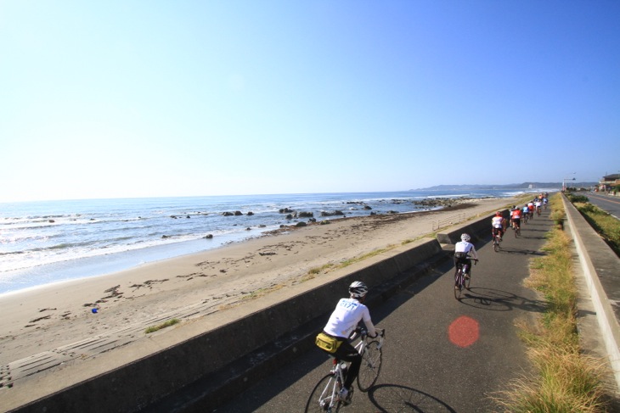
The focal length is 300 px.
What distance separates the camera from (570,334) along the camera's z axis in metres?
5.07

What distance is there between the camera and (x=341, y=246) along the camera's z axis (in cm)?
2286

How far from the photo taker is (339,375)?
3623 millimetres

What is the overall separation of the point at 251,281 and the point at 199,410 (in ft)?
33.6

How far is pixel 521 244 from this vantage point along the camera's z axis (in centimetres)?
1486

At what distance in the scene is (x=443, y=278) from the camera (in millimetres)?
9438

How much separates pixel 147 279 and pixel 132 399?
13769mm

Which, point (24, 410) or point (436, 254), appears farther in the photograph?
point (436, 254)

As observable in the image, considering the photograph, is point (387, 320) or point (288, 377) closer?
point (288, 377)

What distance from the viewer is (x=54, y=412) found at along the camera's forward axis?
9.36 feet

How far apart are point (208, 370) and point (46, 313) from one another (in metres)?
11.6

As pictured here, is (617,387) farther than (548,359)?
No

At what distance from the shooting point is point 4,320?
11.0 metres

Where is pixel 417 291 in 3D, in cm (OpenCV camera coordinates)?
(299, 236, 822)

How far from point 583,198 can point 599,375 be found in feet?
214

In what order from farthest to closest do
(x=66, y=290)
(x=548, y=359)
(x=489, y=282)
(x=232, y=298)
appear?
(x=66, y=290) > (x=232, y=298) > (x=489, y=282) > (x=548, y=359)

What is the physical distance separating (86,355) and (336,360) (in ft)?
20.3

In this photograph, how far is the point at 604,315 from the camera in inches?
181

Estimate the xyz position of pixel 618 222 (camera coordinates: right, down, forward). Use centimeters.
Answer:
(2236, 117, 2139)

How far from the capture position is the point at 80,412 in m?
3.01

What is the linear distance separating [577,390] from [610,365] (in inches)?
39.5

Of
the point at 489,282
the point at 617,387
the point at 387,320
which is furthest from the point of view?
the point at 489,282

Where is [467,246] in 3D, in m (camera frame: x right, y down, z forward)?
(4.33, 1.10, 8.12)
